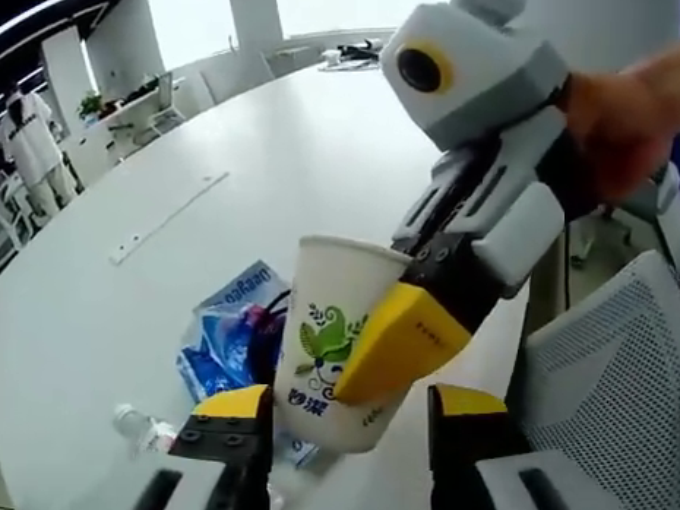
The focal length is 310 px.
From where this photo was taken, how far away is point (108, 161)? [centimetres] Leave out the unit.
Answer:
234.9
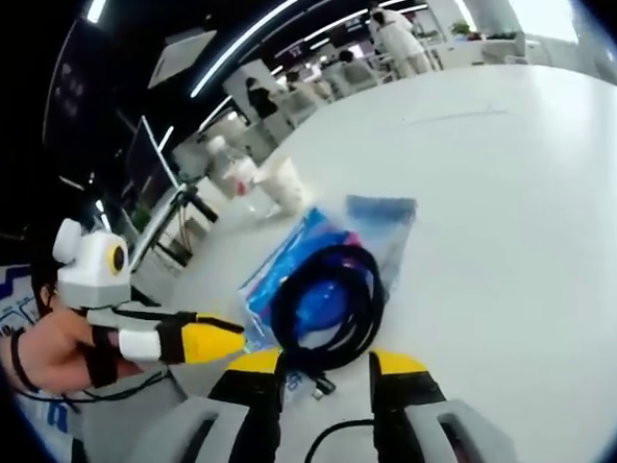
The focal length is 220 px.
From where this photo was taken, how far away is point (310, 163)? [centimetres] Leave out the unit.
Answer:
49.1
